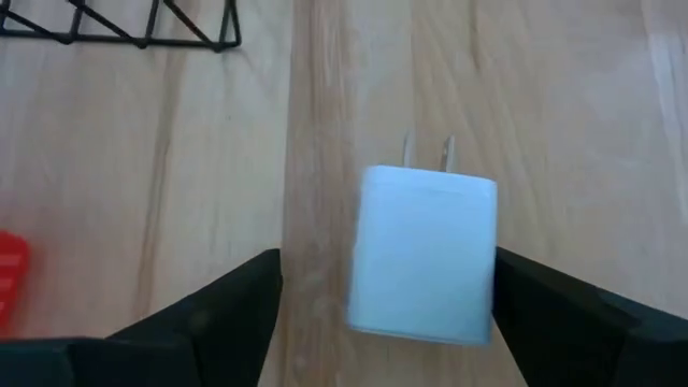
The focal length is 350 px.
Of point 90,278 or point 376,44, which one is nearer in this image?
point 90,278

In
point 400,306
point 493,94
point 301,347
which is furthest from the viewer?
point 493,94

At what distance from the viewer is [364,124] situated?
0.126m

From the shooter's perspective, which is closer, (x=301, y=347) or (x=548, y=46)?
(x=301, y=347)

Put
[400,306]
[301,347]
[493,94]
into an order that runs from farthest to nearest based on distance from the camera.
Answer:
[493,94]
[301,347]
[400,306]

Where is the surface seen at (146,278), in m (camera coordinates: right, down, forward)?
(-0.066, 0.027, 0.113)

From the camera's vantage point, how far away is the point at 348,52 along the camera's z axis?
132 mm

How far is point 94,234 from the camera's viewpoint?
11.6 centimetres

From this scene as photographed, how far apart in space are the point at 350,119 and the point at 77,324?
0.112m

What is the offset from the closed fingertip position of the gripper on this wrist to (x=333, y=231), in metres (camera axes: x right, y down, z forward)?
(-0.015, -0.007, 0.008)

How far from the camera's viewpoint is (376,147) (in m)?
0.125

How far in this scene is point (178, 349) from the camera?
54 mm

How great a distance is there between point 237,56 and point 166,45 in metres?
0.028

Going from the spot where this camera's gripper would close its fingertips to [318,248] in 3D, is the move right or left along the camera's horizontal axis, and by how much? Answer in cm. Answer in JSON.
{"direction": "left", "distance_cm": 2.0}

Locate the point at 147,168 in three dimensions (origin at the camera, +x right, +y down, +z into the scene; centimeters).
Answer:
(-7.0, -1.0, 12.1)

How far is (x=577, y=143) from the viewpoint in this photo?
12.7 centimetres

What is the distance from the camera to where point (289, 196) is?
12.0 centimetres

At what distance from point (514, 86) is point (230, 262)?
0.397 feet

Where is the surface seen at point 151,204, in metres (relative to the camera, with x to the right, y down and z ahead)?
(-0.067, 0.003, 0.118)

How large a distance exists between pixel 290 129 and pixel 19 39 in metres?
0.110

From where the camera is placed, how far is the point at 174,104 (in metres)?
0.126

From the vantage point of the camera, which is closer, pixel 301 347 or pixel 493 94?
pixel 301 347

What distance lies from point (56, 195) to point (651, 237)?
0.207 metres

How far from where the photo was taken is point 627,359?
57mm

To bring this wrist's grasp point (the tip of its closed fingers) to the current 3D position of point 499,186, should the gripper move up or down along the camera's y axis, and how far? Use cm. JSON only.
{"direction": "up", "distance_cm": 2.3}

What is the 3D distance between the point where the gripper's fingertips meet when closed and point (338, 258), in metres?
0.015

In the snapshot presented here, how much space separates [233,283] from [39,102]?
112 millimetres
